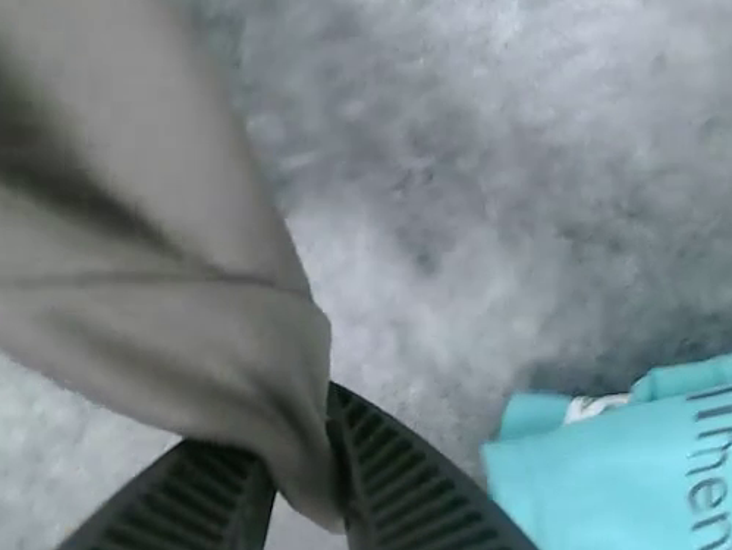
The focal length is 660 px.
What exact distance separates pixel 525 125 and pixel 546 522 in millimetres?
123

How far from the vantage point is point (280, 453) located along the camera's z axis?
0.384ft

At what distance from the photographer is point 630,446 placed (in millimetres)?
192

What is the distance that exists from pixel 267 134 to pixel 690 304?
159 mm

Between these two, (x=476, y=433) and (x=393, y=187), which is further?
(x=476, y=433)

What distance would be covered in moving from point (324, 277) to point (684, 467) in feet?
0.410

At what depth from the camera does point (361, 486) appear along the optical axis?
0.338 feet

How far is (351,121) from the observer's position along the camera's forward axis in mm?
209

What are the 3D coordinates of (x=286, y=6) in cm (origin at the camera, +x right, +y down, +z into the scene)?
(-2.3, -7.9, 19.8)

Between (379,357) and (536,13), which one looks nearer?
(536,13)

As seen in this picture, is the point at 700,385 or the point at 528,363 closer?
the point at 700,385

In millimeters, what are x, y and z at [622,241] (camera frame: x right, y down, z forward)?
(88, -12, 228)

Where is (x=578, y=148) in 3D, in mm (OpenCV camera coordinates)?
(69, -41, 218)

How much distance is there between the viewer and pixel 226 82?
0.664ft

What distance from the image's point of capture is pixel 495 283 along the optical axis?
22.9 centimetres

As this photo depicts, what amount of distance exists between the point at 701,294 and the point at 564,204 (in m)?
0.063

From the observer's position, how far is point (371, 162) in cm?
21.3

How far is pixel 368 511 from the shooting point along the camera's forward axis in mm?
97

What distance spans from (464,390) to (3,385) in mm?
159

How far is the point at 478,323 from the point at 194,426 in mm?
136

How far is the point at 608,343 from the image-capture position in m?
0.239
